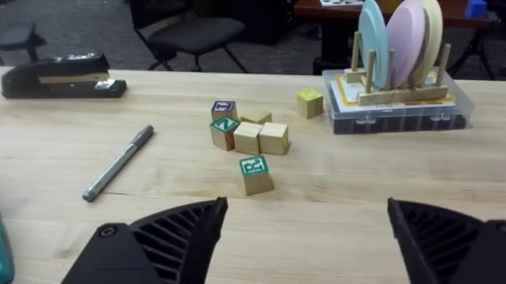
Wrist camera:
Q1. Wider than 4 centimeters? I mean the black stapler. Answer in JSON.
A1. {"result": true}

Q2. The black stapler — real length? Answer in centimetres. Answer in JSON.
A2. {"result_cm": 16.1}

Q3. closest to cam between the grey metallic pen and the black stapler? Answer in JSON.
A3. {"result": "grey metallic pen"}

